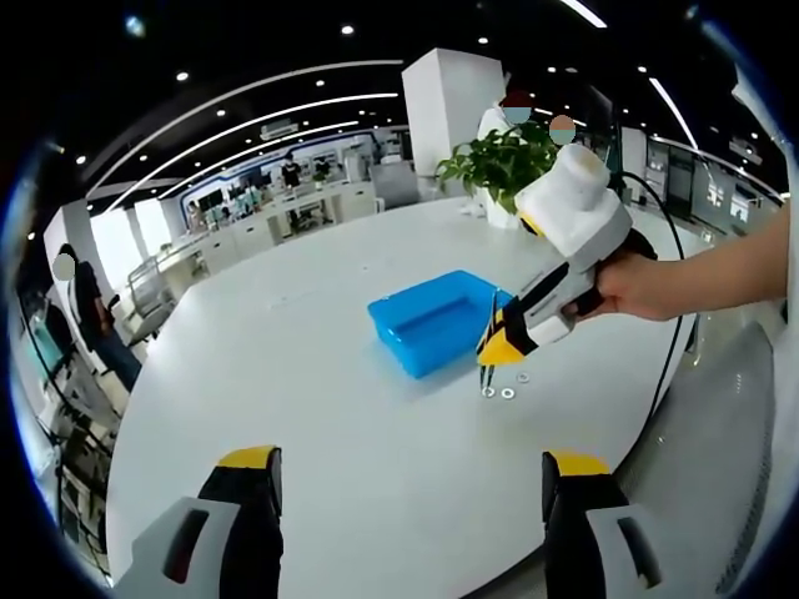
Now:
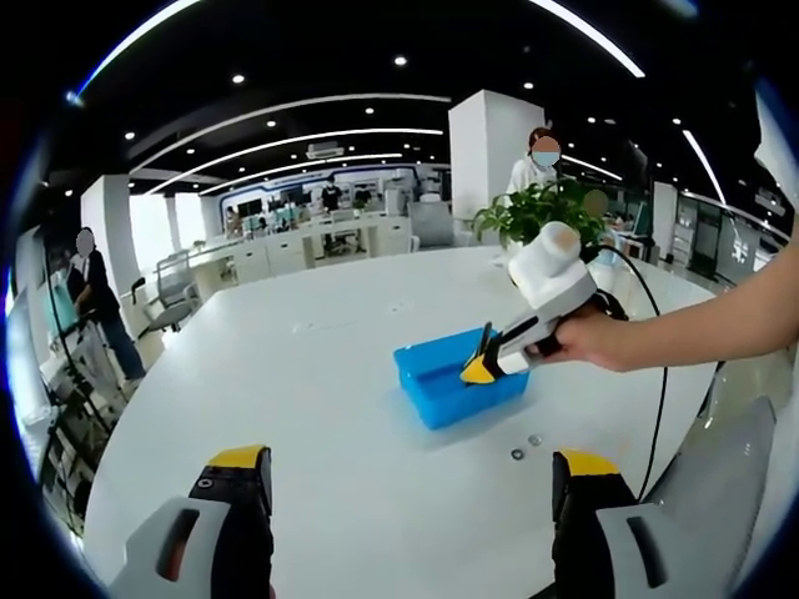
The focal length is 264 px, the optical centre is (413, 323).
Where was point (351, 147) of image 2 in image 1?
[305, 122]
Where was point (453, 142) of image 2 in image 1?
[409, 103]
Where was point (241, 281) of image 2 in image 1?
[213, 273]
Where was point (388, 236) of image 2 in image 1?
[353, 202]
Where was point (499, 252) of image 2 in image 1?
[466, 201]
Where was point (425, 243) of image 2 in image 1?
[390, 205]
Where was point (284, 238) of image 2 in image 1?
[249, 223]
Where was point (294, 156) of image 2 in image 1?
[248, 141]
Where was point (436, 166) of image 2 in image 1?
[394, 128]
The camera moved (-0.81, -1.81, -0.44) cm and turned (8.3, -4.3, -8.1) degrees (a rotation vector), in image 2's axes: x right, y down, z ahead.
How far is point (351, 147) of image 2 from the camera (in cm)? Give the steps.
Match in image 1: (305, 122)
Lens distortion: too large to triangulate
Depth ≈ 453.1 cm
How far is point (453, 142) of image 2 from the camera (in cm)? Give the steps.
Match in image 1: (409, 103)
Lens distortion: too large to triangulate
Depth ≈ 321.3 cm
